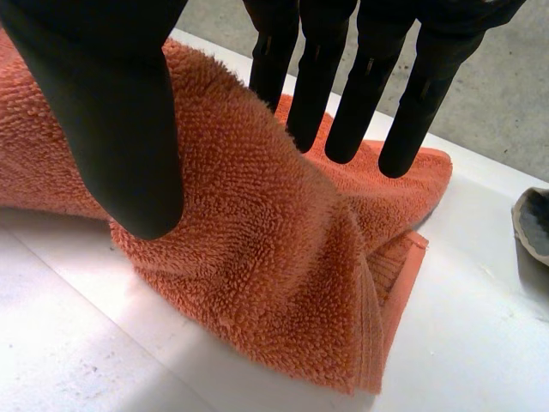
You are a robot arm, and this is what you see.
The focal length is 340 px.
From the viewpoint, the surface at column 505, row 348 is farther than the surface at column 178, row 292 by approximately 3 centimetres.
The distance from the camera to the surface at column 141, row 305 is 13 centimetres.
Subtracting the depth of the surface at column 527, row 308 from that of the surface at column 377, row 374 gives -7 centimetres.
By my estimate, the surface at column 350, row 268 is 12 centimetres from the camera.
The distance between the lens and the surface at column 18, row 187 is 12 centimetres.
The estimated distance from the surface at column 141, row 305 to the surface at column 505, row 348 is 17 centimetres.
